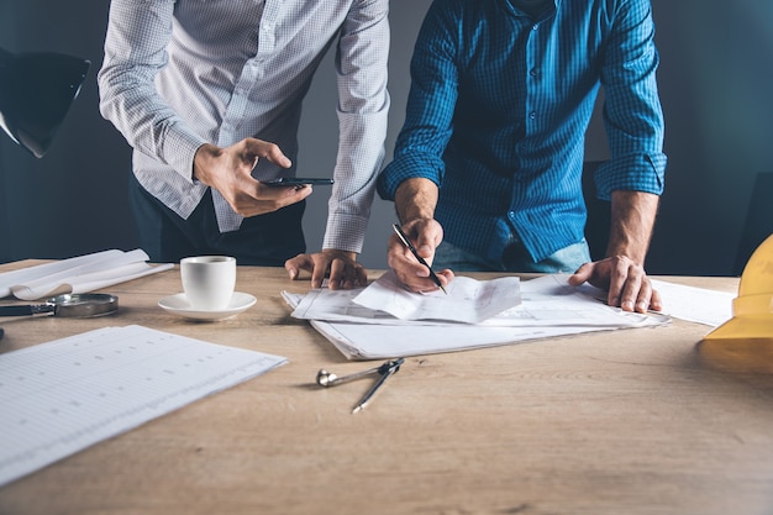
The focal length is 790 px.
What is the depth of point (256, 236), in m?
1.725
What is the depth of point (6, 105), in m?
0.931
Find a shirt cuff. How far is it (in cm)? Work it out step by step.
Location: (631, 174)
Endpoints: (595, 180), (664, 168)
Size in pixels = sqrt((664 - 595)**2 + (180 - 168)**2) = 70 px
True size ~ 14.1 cm
Depth = focal length * true size / size in pixels = 790 * 14.1 / 70 = 159.1 cm
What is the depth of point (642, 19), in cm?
164.4
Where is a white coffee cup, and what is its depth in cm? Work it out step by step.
Location: (209, 282)
Endpoints: (201, 256), (216, 310)
Size in pixels = sqrt((216 - 201)**2 + (310 - 256)**2) = 56 px
True size ~ 7.5 cm
Depth = focal length * true size / size in pixels = 790 * 7.5 / 56 = 105.8 cm
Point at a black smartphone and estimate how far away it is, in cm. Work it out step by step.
Location: (296, 182)
Endpoints: (266, 182), (332, 180)
Size in pixels = sqrt((332 - 266)**2 + (182 - 180)**2) = 66 px
True size ~ 9.9 cm
Depth = focal length * true size / size in pixels = 790 * 9.9 / 66 = 118.5 cm
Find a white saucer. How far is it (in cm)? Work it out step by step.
Location: (195, 314)
Endpoints: (161, 306), (253, 304)
Size in pixels = sqrt((253 - 161)**2 + (306 - 304)**2) = 92 px
True size ~ 12.7 cm
Depth = focal length * true size / size in pixels = 790 * 12.7 / 92 = 109.1 cm
